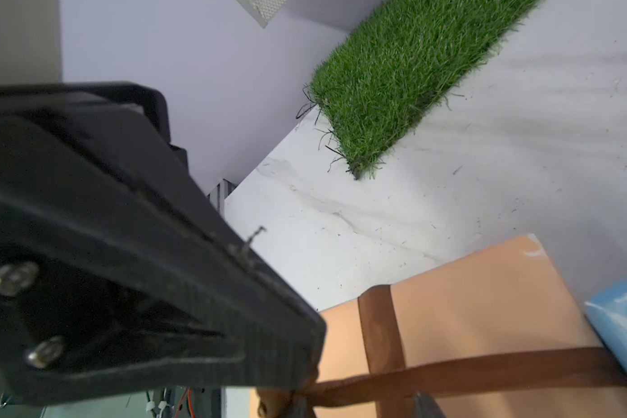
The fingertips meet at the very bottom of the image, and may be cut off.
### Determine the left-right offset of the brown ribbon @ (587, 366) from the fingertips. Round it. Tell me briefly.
It comes to 0.08m right.

